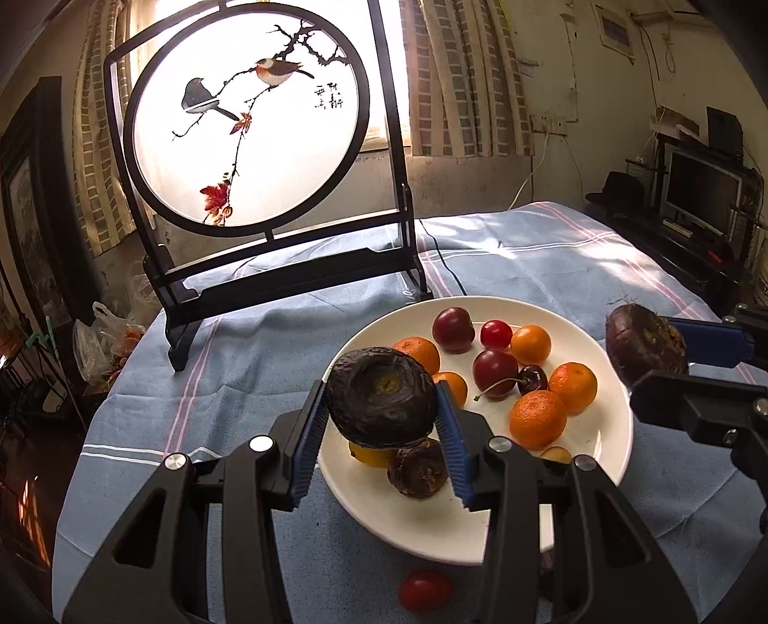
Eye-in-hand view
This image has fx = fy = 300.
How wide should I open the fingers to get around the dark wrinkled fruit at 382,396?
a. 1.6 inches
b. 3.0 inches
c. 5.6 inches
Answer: a
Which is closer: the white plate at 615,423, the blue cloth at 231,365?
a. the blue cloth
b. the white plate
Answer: b
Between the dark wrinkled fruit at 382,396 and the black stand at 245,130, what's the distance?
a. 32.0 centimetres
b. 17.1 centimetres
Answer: a
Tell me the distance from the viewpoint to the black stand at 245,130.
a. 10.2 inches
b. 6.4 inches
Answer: a
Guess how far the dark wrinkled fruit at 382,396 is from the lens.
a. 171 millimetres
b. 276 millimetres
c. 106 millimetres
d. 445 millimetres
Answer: c
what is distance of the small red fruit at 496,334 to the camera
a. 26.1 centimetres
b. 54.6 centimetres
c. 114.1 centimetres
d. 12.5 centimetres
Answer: a
